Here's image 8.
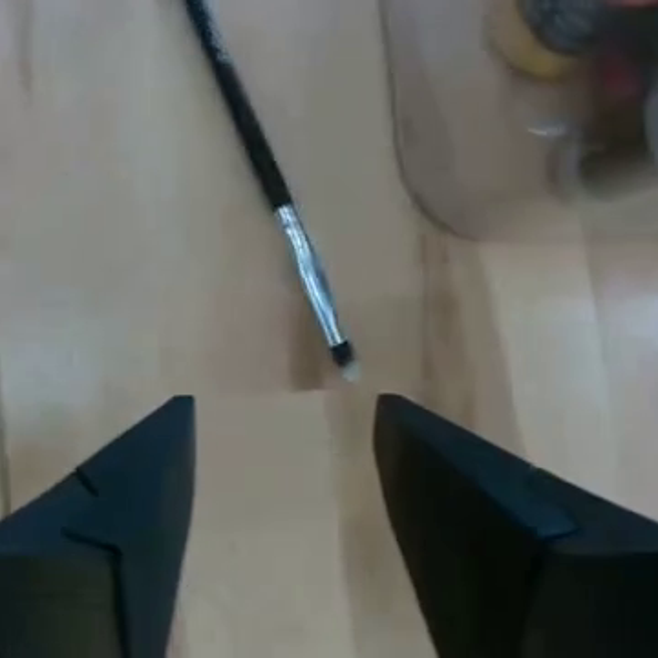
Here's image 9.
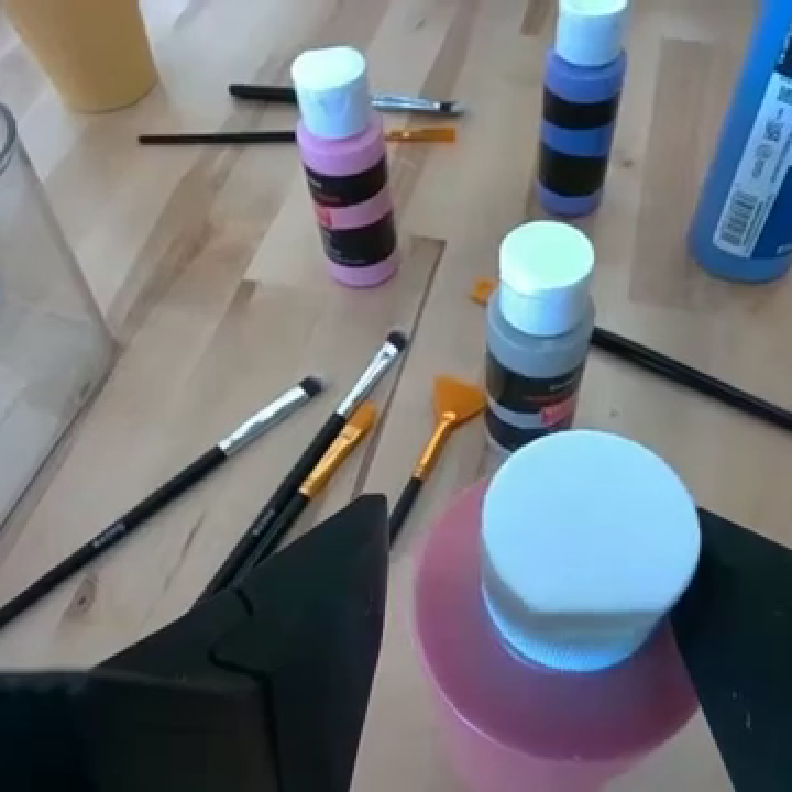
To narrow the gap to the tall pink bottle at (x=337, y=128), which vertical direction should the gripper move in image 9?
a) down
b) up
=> b
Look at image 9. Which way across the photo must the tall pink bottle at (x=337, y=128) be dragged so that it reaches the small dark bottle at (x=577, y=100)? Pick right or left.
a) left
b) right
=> b
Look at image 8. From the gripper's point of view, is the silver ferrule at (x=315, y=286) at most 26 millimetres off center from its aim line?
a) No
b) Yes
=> b
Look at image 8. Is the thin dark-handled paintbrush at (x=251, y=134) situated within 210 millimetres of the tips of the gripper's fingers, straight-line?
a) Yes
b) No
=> a
